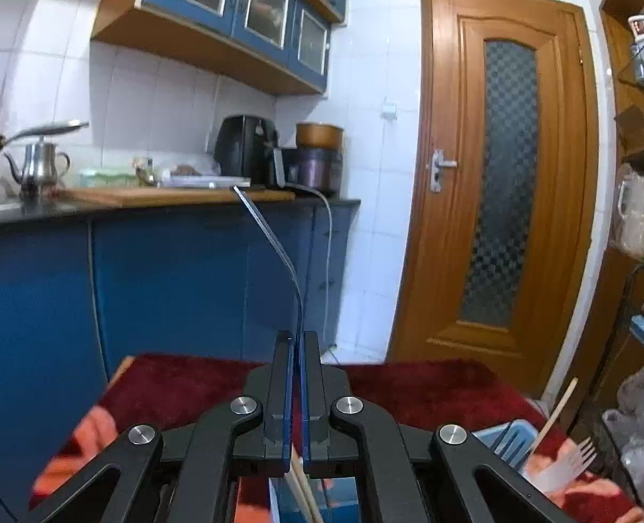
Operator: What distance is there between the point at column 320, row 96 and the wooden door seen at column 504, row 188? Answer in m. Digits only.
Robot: 1.001
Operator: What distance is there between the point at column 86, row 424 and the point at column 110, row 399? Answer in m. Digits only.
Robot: 0.053
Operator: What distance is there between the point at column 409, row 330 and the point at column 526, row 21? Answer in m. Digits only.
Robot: 1.579
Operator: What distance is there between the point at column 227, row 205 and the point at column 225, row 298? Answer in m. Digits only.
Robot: 0.256
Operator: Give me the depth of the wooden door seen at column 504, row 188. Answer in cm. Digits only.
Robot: 121.5
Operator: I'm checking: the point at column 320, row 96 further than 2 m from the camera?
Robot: No
